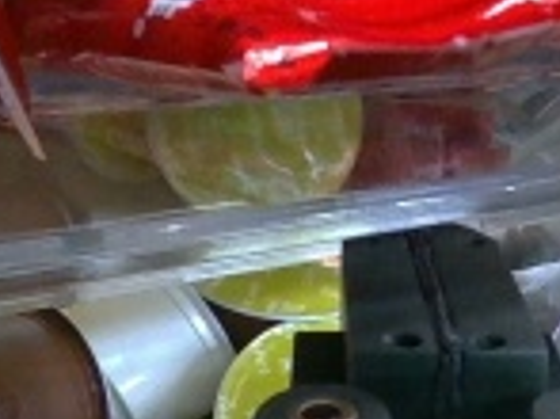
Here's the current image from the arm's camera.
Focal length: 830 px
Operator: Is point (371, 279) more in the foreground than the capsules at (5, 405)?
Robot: Yes
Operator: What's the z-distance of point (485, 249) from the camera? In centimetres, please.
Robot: 10.4 centimetres
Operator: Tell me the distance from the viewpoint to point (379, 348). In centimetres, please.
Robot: 8.5 centimetres
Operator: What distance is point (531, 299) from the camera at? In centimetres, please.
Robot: 22.5 centimetres
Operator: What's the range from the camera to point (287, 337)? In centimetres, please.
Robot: 19.0 centimetres
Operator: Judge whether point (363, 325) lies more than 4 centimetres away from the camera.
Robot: Yes
